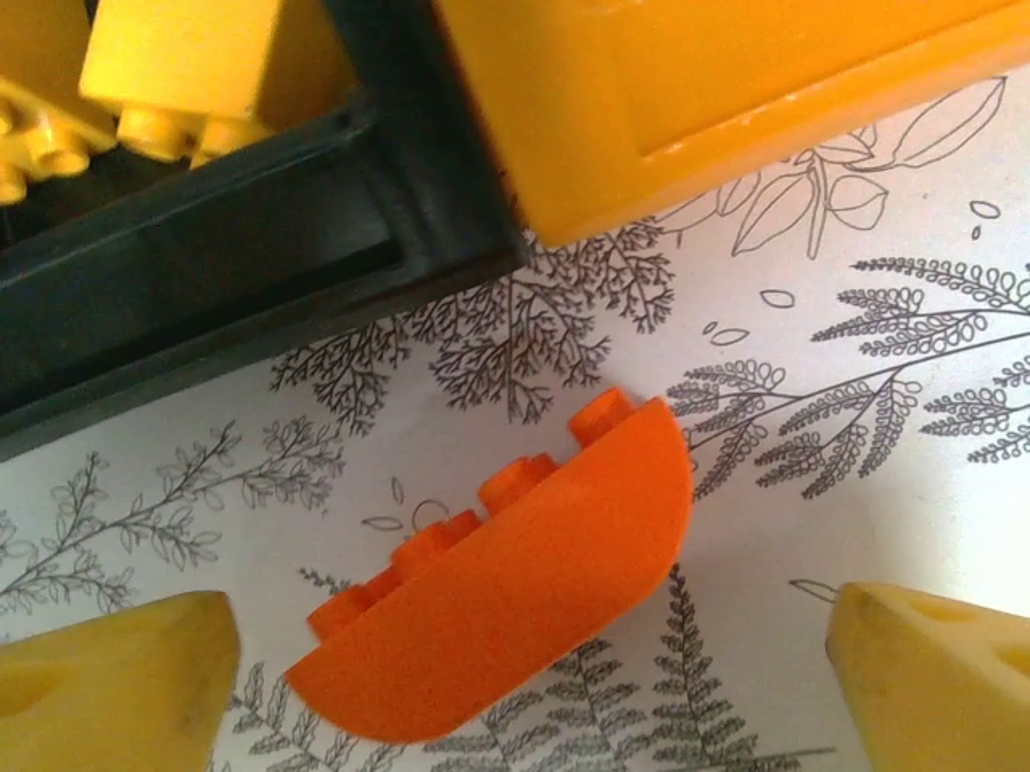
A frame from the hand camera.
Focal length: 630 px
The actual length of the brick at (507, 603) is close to 6.0 centimeters.
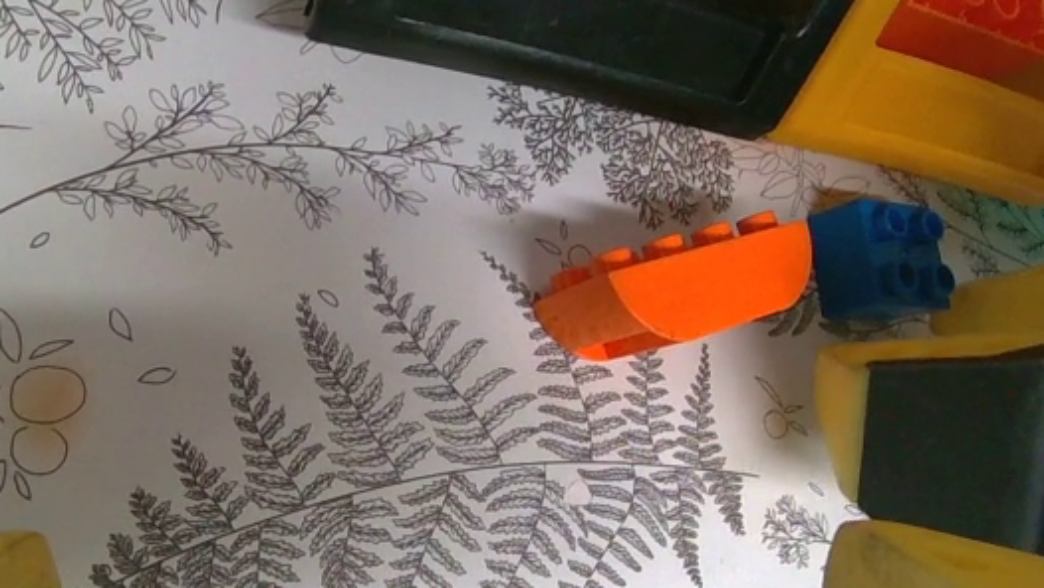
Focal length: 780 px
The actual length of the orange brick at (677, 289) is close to 6.7 centimeters.
